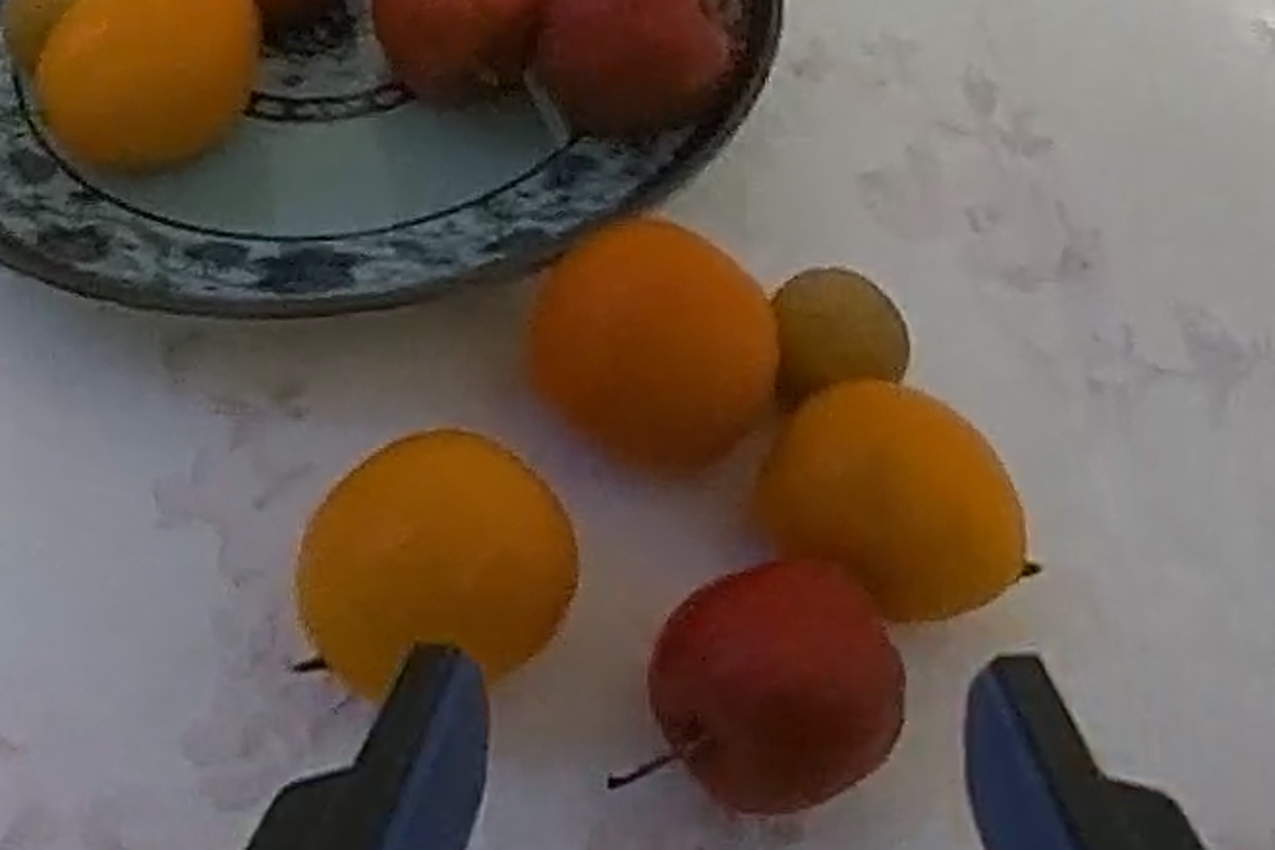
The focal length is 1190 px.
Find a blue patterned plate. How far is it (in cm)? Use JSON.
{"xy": [354, 192], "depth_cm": 18.9}
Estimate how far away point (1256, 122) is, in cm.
25.5
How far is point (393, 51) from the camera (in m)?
0.19
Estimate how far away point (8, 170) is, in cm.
17.3
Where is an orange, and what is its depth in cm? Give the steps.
Location: (653, 339)
Opposite edges: (561, 259), (751, 431)
Size in pixels = sqrt((751 - 561)^2 + (431 - 259)^2) = 256 px
Physical size: about 3.5 cm
Depth = focal length * physical size / size in pixels = 1190 * 3.5 / 256 = 16.3 cm
